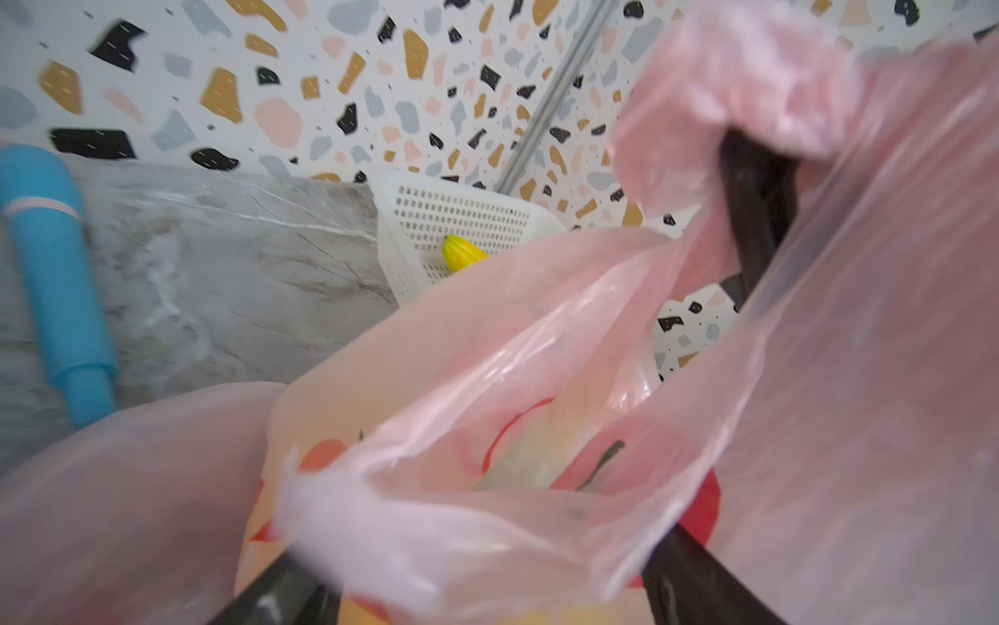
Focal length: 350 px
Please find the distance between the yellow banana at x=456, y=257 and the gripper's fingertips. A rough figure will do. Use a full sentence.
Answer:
The straight-line distance between the gripper tips and the yellow banana at x=456, y=257 is 41cm.
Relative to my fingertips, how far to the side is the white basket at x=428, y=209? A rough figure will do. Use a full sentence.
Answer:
Centering the tool tip on the white basket at x=428, y=209 calls for a sideways translation of 9cm to the left.
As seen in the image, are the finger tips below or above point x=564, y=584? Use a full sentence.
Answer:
In the image, the finger tips are above point x=564, y=584.
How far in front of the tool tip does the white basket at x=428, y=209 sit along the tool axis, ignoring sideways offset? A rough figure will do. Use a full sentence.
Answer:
Moving straight along its axis, the tool tip reaches the level of the white basket at x=428, y=209 after 42cm.
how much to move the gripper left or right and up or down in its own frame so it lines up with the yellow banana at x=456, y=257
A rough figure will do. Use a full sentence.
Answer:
In the gripper's frame, pointing the fingers straight at the yellow banana at x=456, y=257 calls for a shift of 5cm to the left and 5cm down.
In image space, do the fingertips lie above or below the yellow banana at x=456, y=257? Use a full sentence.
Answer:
In the camera image, the fingertips are below the yellow banana at x=456, y=257.
